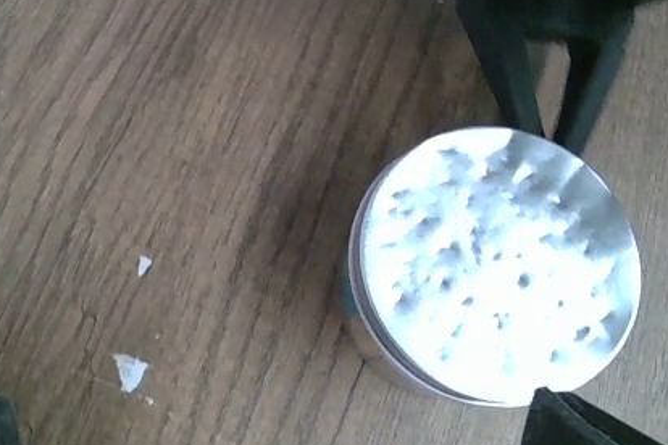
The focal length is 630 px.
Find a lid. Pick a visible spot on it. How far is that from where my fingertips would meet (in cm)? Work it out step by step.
Where the fingertips would meet: pixel (271, 432), depth ≈ 9.5 cm
Lid: pixel (492, 271), depth ≈ 17.7 cm
Forward = object depth - fingertip depth = 17.7 - 9.5 = 8.2 cm
Right of the fingertips ≈ 6.2 cm
Down from the fingertips ≈ -1.5 cm
Straight-line distance = √(forward² + right² + down²) = √(8.2² + 6.2² + (-1.5)²) = 10.4 cm
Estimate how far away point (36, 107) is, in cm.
26.5
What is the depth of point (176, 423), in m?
0.232
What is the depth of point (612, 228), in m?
0.181
